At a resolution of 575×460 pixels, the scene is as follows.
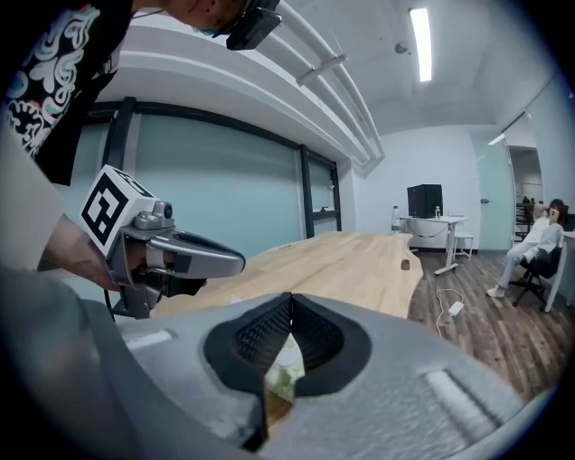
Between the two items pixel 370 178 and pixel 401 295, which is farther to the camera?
pixel 370 178

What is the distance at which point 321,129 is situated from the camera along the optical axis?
4.613 feet

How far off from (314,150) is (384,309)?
193.3cm

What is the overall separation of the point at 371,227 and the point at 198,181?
3.225 m

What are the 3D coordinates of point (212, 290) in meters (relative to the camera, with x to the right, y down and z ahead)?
(-0.245, 0.199, 0.397)

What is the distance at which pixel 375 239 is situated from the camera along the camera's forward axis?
0.852m

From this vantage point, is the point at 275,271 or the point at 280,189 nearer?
the point at 275,271

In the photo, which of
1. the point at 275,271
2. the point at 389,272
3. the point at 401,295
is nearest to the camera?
the point at 401,295

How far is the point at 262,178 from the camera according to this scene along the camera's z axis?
1.238 m

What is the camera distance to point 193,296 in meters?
0.354

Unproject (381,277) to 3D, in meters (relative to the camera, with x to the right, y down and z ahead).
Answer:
(0.303, 0.156, 0.375)

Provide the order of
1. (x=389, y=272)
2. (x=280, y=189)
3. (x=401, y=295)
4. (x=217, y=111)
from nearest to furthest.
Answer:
1. (x=401, y=295)
2. (x=389, y=272)
3. (x=217, y=111)
4. (x=280, y=189)

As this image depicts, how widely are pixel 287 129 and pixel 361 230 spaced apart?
2317 mm

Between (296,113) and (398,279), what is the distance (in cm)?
143.2

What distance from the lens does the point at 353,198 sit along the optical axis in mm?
2099

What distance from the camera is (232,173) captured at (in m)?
1.026

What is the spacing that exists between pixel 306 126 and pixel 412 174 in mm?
2549

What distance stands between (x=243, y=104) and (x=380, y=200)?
9.881ft

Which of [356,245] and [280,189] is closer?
[356,245]

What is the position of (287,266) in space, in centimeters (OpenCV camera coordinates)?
(-0.2, 15.7, 58.3)

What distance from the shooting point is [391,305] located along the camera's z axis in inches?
9.74

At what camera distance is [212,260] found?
0.129 metres

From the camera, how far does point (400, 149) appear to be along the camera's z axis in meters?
2.122
